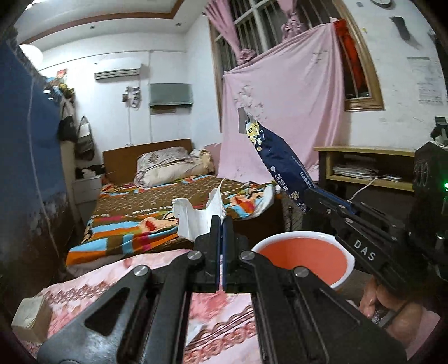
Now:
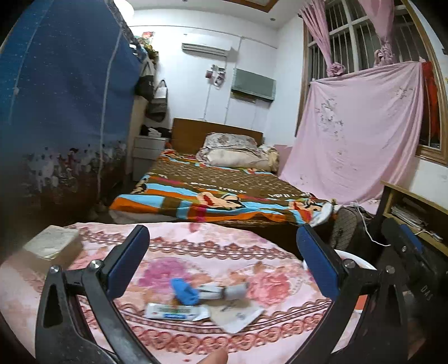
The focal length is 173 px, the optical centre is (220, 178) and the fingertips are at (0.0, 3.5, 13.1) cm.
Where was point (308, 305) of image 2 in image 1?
[249, 309]
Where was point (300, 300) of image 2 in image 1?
[238, 306]
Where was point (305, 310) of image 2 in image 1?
[246, 315]
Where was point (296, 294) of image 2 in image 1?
[234, 301]
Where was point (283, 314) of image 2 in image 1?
[224, 325]
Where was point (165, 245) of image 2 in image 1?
[108, 288]
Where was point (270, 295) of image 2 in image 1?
[209, 308]
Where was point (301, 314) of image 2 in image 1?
[241, 321]
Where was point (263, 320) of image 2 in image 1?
[206, 335]
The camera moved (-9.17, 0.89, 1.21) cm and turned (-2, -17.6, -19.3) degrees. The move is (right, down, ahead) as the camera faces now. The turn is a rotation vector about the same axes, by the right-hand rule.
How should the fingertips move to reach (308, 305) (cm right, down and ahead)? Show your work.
Match in image 1: (249, 309)
Lens distortion: too large to triangulate
Depth by eye ≈ 17.3 cm
Right of the camera ≈ 12.7 cm
Down from the camera ≈ 18.2 cm
From the fingertips = (right, down, depth) - fingertips = (12.7, 18.2, 17.3) - (0.0, 3.5, 13.1) = (12.7, 14.7, 4.2) cm
If I closed now, would that point be between the fingertips? no
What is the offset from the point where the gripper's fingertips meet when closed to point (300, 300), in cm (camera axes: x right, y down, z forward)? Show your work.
Match in image 1: (238, 306)
Lens distortion: too large to triangulate
Depth by eye ≈ 18.7 cm
Right of the camera ≈ 11.7 cm
Down from the camera ≈ 18.1 cm
From the fingertips = (right, down, depth) - fingertips = (11.7, 18.1, 18.7) - (0.0, 3.5, 13.1) = (11.7, 14.6, 5.6) cm
If I closed now, would that point be between the fingertips? no
